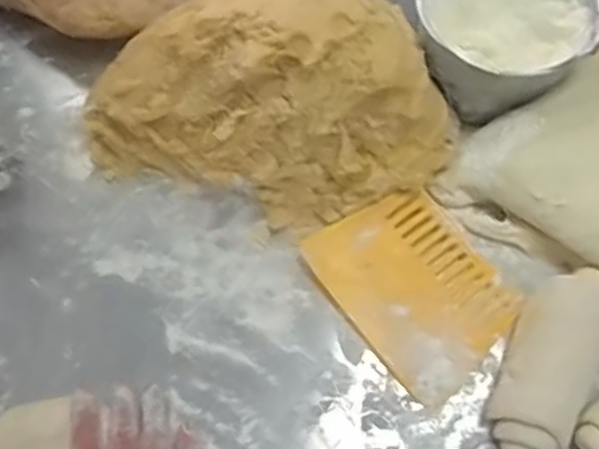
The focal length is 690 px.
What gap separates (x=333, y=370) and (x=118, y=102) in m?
0.290

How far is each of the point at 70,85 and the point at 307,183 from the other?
0.862 ft

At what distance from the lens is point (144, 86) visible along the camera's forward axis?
23.35 inches

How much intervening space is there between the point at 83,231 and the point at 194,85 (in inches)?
6.34

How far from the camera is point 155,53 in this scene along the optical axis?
589 mm

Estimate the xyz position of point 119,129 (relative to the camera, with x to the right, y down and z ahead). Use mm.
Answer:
(-160, -84, 619)

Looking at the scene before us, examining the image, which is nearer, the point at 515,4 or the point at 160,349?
the point at 160,349

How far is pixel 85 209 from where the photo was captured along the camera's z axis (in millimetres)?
617

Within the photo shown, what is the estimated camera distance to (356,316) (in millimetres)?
570

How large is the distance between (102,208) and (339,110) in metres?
0.227

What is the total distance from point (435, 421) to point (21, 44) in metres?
0.533

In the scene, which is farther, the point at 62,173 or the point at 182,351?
the point at 62,173

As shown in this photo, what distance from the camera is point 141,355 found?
0.559m

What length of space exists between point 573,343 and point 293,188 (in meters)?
0.252

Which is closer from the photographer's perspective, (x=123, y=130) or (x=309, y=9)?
(x=309, y=9)

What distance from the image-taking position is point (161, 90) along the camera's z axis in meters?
0.592

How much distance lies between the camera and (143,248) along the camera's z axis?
0.598m

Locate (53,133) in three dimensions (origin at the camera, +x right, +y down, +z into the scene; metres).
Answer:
(-0.232, -0.086, 0.652)

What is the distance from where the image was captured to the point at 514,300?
0.565 m

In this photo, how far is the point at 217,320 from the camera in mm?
571

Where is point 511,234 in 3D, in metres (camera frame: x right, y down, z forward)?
(0.177, 0.009, 0.587)
